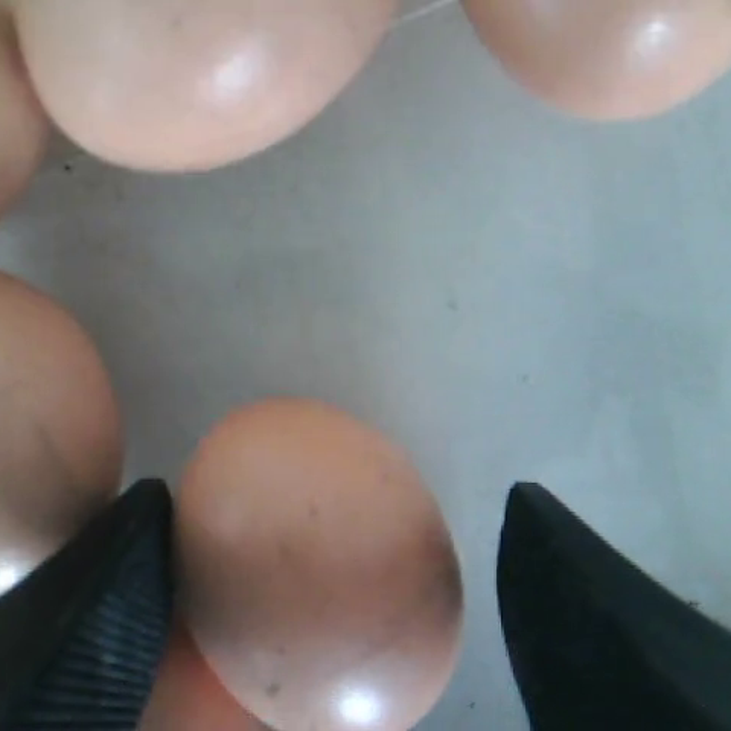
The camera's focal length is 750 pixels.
**whats the distance gripper tips -> the egg located at (311, 565)**
~0.9 in

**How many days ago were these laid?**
The photo can't show how many days ago they were laid.

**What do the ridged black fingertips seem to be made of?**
Possibly rubber or plastic

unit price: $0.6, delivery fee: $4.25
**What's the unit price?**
The unit price is $0.6.

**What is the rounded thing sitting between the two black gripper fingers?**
It looks like a brown egg.

